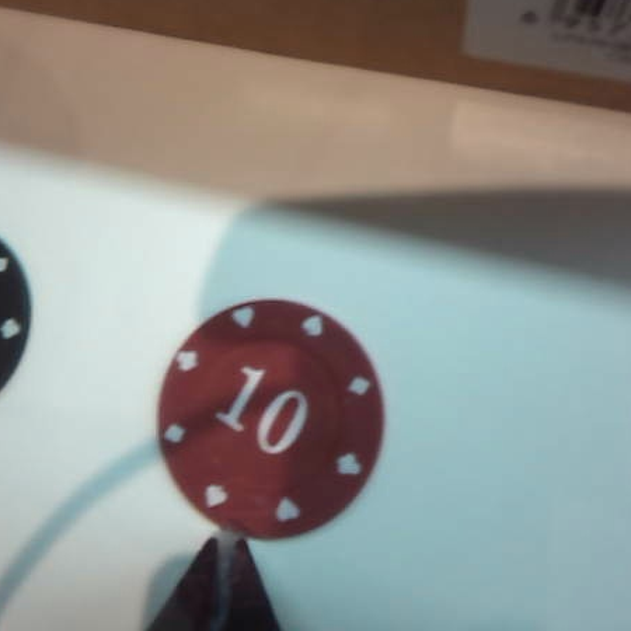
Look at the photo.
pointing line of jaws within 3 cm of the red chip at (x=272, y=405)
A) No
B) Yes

B

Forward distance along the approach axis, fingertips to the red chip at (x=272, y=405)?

1.8 cm

